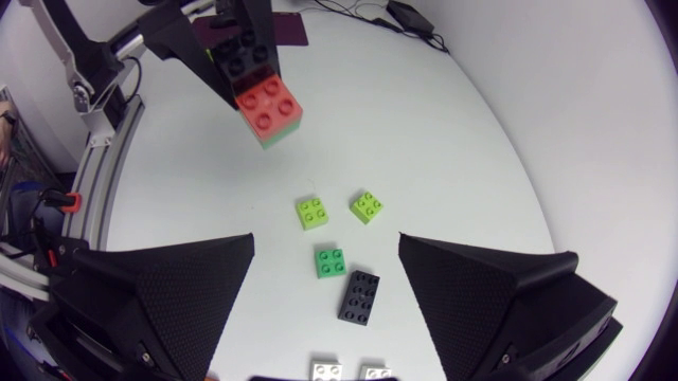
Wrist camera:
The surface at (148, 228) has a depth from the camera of 0.253 m.
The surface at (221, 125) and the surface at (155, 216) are 0.181 m apart.
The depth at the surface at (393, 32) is 0.705 m.
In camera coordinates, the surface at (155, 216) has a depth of 0.264 m.
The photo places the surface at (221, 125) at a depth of 0.362 m.
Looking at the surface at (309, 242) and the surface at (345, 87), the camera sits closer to the surface at (309, 242).
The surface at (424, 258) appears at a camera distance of 0.083 m.
